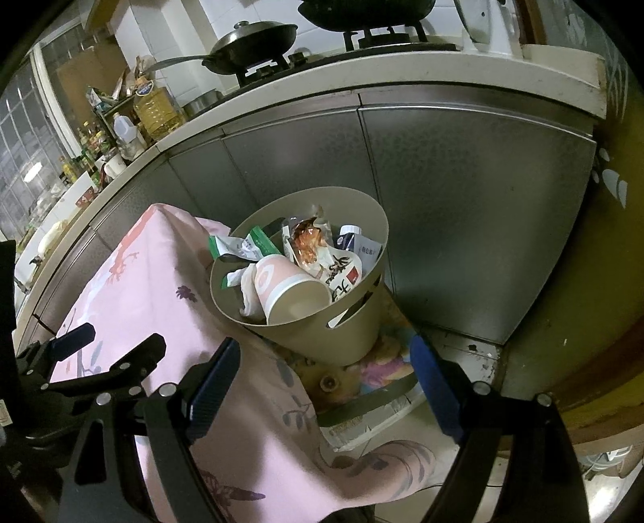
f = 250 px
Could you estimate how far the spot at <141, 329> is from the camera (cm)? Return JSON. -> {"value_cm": 21.9}
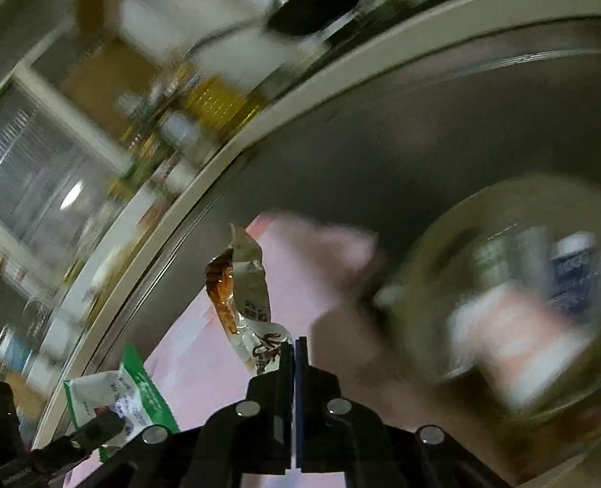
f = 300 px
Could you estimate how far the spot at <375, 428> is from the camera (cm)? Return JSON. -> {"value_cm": 6.4}
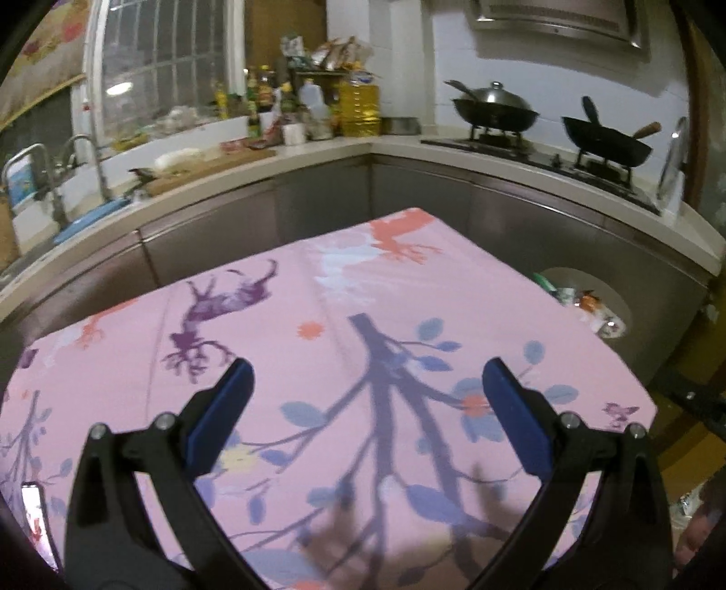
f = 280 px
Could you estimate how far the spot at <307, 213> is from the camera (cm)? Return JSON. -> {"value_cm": 82.3}
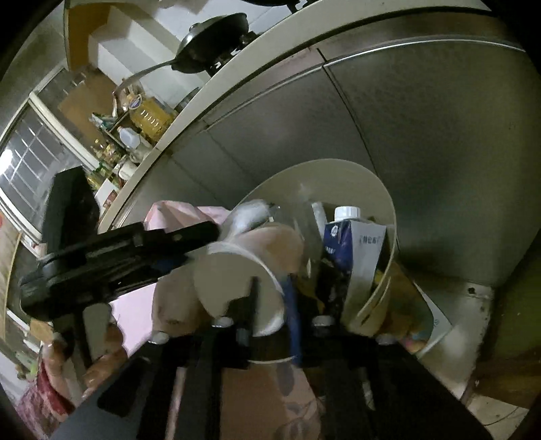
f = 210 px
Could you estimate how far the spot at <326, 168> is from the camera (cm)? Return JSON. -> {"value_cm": 20.4}
